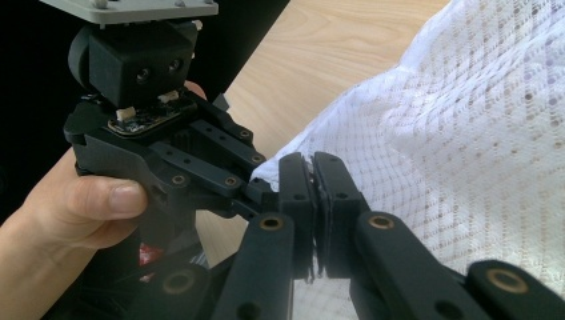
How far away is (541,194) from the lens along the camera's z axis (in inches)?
4.71

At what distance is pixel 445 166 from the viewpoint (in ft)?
0.500

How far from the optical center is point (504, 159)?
13.2 centimetres

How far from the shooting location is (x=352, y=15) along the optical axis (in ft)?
0.908

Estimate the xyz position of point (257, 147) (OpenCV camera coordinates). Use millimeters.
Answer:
(-25, -13, 301)

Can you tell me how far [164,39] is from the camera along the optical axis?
133 mm

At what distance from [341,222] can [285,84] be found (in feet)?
0.841

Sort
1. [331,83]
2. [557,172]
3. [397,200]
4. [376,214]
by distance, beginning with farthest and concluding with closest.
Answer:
[331,83] > [397,200] > [557,172] > [376,214]

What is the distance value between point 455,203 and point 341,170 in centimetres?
9.1

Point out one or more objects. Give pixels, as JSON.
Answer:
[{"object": "mesh", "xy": [468, 148]}]

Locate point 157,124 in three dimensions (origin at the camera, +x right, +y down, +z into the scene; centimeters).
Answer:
(-5.8, -1.6, 13.4)

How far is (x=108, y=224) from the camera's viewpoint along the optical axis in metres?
0.182

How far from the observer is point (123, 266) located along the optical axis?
128.5 centimetres

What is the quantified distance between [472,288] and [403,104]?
0.459 feet

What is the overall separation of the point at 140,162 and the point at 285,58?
25.7 centimetres

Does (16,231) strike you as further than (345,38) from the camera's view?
No

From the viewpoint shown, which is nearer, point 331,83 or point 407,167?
point 407,167

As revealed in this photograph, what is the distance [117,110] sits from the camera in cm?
13.3
